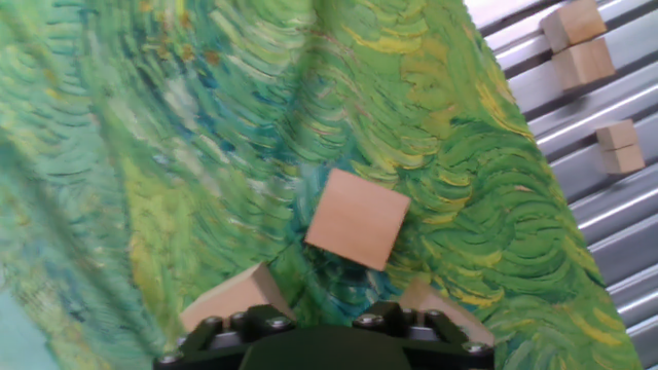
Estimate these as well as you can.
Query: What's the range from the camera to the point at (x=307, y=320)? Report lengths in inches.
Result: 15.5 inches.
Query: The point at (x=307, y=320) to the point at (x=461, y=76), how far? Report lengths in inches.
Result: 9.5 inches.
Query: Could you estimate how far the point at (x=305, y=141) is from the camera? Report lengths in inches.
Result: 15.4 inches.
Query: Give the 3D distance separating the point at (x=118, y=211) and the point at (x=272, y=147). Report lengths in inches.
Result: 5.5 inches.
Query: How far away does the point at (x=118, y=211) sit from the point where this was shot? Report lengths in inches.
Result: 15.4 inches.
